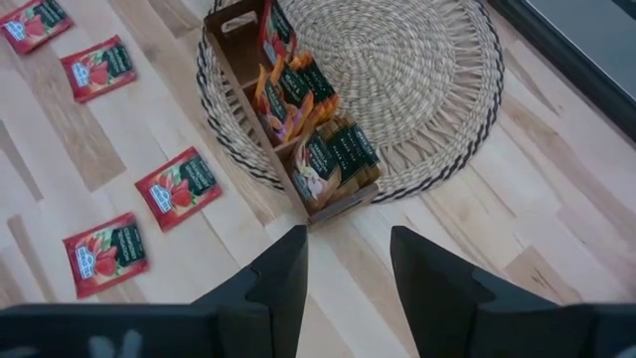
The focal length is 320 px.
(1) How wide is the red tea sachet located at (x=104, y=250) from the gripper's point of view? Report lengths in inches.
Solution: 2.9 in
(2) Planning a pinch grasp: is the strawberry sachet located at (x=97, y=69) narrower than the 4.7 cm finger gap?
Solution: no
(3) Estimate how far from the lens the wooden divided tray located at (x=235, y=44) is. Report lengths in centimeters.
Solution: 36.7 cm
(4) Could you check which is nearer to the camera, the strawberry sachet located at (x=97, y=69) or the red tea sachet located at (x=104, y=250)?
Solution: the red tea sachet
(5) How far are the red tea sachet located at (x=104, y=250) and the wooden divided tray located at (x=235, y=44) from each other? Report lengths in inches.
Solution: 10.4 in
